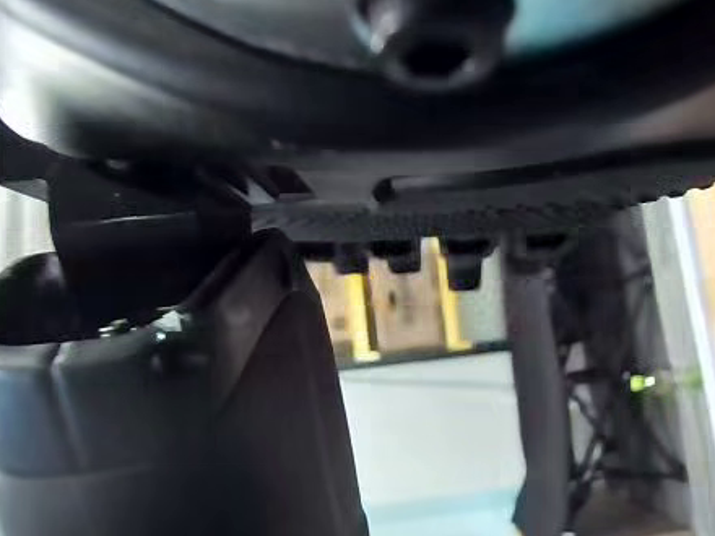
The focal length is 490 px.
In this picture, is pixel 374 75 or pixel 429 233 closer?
pixel 374 75

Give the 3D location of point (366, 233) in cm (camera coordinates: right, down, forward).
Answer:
(0.2, -0.6, 8.8)

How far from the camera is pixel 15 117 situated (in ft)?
0.229

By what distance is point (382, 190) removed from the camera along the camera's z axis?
73mm

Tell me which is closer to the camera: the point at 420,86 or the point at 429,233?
the point at 420,86

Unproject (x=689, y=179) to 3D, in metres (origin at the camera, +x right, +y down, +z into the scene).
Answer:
(0.048, -0.013, 0.071)

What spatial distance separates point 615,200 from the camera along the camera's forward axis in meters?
0.077

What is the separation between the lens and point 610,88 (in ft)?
0.199

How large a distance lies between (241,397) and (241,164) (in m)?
0.031

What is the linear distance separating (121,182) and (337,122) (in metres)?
0.031

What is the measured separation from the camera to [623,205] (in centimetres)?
7.9

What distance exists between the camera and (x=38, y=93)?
6.5 centimetres

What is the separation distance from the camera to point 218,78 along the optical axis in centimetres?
6.3

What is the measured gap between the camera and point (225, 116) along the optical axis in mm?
65

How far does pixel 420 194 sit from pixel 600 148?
0.025 metres

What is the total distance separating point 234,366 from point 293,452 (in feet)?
0.059

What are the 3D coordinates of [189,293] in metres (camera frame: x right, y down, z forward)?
(-0.023, 0.004, 0.070)

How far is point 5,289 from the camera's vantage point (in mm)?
71

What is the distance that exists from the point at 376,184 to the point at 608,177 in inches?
1.31

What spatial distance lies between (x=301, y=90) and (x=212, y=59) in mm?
11
